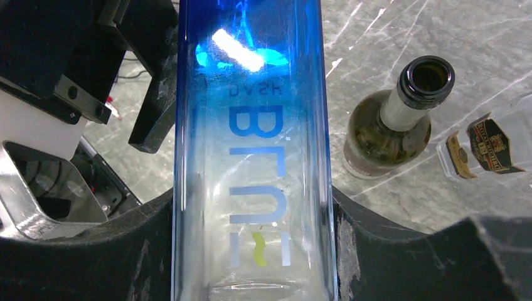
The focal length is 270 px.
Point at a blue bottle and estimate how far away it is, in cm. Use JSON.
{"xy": [253, 241], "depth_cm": 10.2}
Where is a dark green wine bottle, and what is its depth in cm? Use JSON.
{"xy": [388, 126], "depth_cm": 21.8}
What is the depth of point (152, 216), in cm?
8.8
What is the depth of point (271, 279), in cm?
9.9
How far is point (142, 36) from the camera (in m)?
0.15
